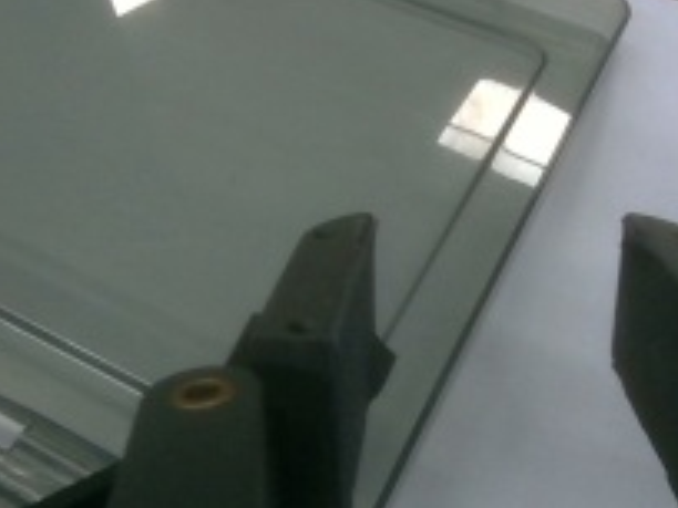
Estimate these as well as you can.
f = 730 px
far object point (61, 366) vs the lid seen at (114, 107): lid seen at (114, 107)
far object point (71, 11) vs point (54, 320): point (71, 11)
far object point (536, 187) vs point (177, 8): point (177, 8)
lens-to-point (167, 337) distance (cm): 15
